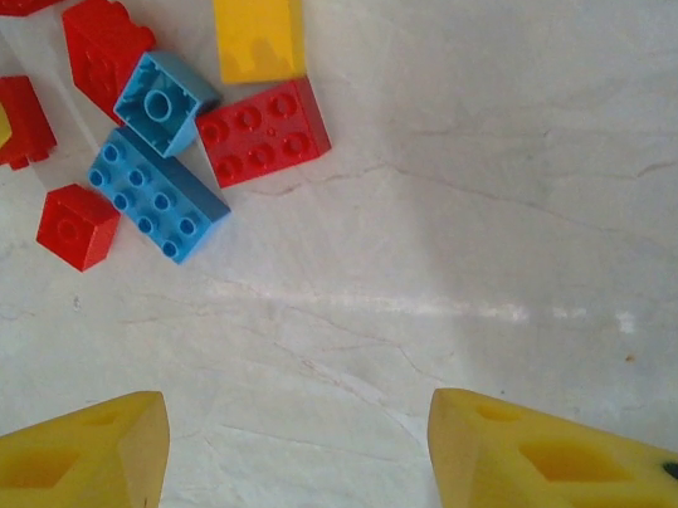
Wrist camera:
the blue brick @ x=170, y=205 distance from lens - 22.0 cm
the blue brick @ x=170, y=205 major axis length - 6.2 cm
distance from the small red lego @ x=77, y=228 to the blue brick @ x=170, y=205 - 6.0 cm
